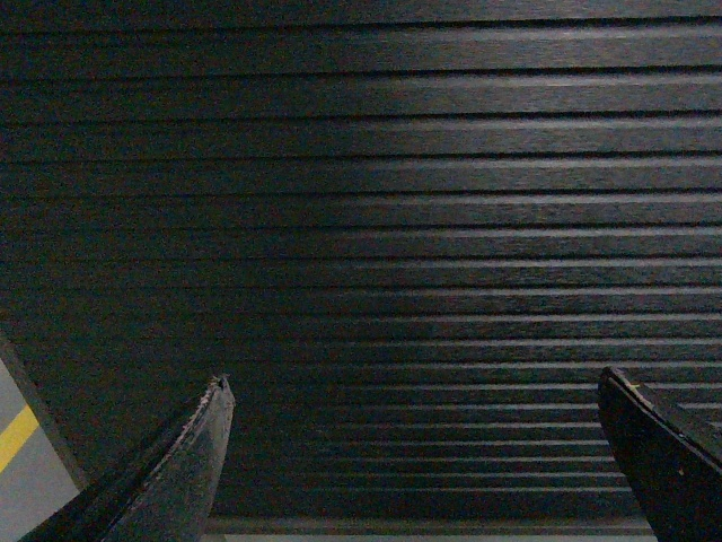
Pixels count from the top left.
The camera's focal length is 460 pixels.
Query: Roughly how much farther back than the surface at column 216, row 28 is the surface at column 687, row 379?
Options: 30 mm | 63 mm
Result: 63 mm
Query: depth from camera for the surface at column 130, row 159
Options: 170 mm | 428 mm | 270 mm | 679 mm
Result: 270 mm
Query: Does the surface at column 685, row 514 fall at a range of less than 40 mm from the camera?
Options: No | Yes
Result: No
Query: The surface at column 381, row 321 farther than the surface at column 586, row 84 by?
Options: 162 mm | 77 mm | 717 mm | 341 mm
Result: 77 mm
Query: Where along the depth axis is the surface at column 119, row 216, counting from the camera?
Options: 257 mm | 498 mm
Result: 257 mm
